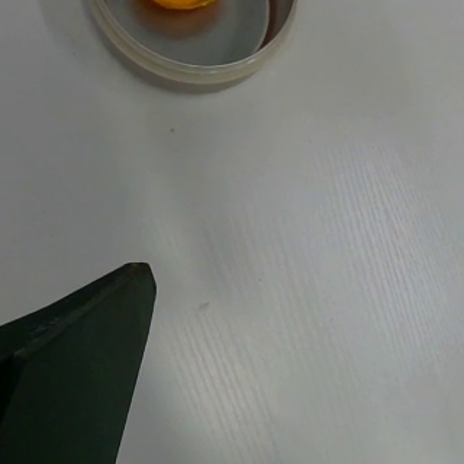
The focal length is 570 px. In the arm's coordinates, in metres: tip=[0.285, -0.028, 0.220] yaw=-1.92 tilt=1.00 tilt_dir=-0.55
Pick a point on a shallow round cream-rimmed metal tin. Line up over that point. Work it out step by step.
Shallow round cream-rimmed metal tin: at (205, 50)
Spot straight below the gripper: (219, 267)
Offset right in the picture ≈ -0.011 m
Offset up in the picture ≈ 0.131 m
Picture right, in the arm's axes = (cos(yaw), sin(yaw)) = (cos(-1.92), sin(-1.92)) = (-0.342, -0.940)
Picture up, in the arm's axes = (-sin(yaw), cos(yaw)) = (0.940, -0.342)
Move = offset right · picture right + offset up · picture up = -0.011 · (-0.342, -0.940) + 0.131 · (0.940, -0.342) = (0.127, -0.034) m
Goal = tip + move = (0.285, -0.028) + (0.127, -0.034) = (0.412, -0.062) m
Distance to move = √(0.127² + (-0.034)²) = 0.131 m
Lined up before the move (within 0.02 m)? 0.131 ≥ 0.02, so no
